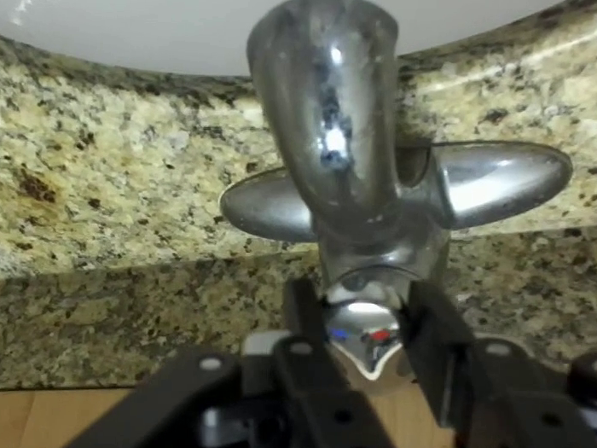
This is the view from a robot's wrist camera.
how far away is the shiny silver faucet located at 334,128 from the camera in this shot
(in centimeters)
16.9 cm
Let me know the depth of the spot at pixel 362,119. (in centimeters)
17.0 cm
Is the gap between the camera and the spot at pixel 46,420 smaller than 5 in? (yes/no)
No
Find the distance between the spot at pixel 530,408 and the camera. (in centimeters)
10.2 cm
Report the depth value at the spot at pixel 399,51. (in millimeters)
254 mm
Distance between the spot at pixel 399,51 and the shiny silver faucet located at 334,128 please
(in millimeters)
99 mm
